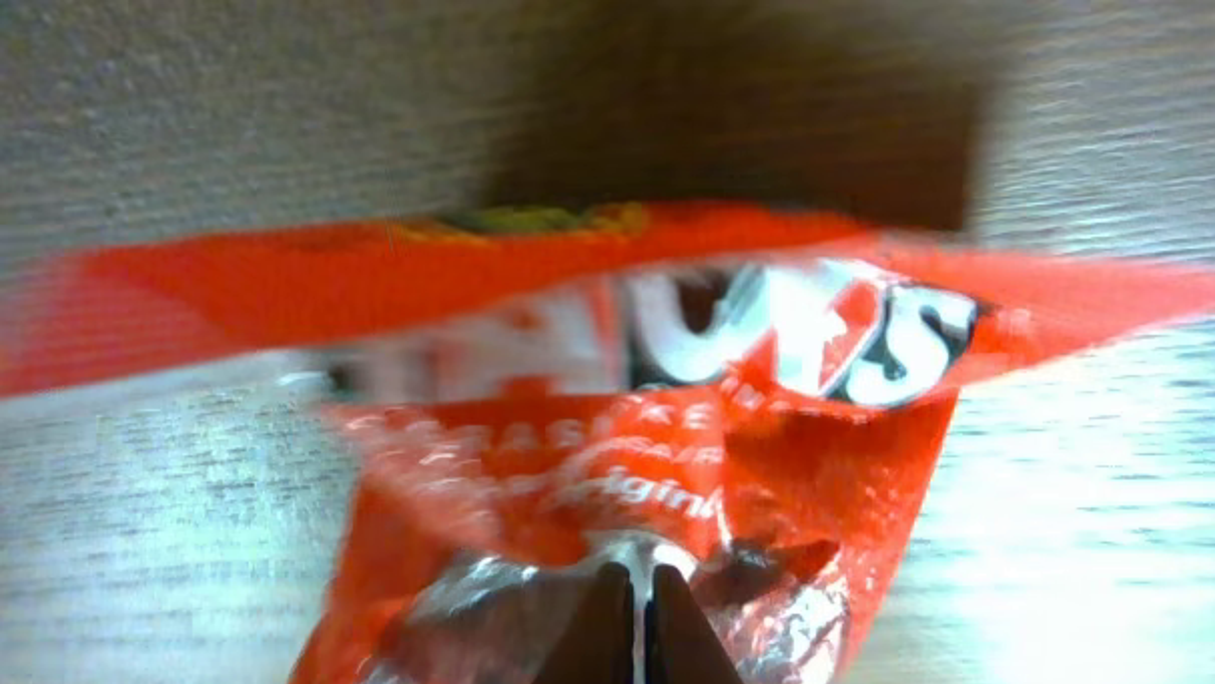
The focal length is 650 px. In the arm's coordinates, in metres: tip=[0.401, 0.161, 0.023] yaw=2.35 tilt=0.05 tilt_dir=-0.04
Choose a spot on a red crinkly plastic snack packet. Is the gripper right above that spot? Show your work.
Red crinkly plastic snack packet: pixel (662, 378)
Spot straight below the gripper: (637, 545)
Error right in the image ≈ 0.003 m
Error up in the image ≈ 0.031 m
Image right, in the arm's axes = (cos(yaw), sin(yaw)) = (cos(2.35), sin(2.35)) = (-0.703, 0.711)
Image up, in the arm's axes = (-sin(yaw), cos(yaw)) = (-0.711, -0.703)
Move = error right * image right + error up * image up = 0.003 * (-0.703, 0.711) + 0.031 * (-0.711, -0.703) = (-0.024, -0.020) m
Target = tip + move = (0.401, 0.161) + (-0.024, -0.020) = (0.377, 0.141) m
Length of the move = sqrt((-0.024)^2 + (-0.020)^2) = 0.031 m
Lined up (within 0.02 m)? 0.031 >= 0.02, so no
